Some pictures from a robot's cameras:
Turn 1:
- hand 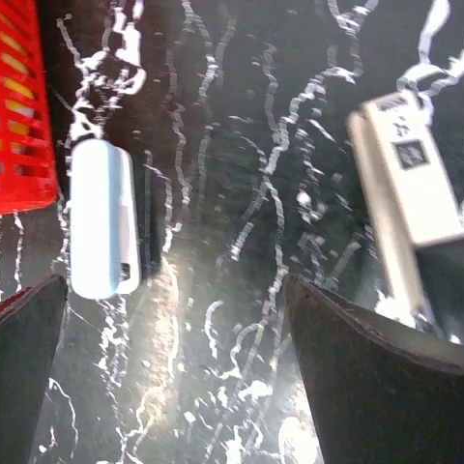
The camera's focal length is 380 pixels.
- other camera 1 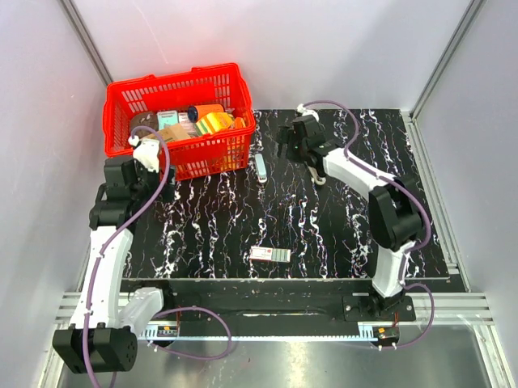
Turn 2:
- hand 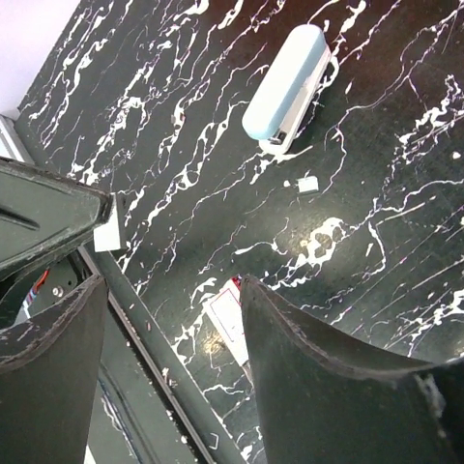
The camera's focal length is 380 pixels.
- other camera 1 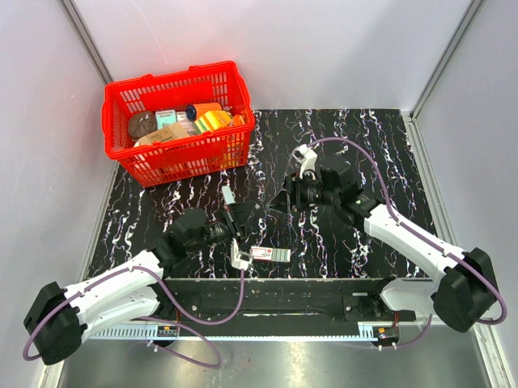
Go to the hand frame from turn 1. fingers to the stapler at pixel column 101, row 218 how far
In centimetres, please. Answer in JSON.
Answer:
{"result_cm": 10.6}
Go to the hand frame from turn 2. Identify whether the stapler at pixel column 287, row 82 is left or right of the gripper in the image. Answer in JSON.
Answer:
{"result": "right"}
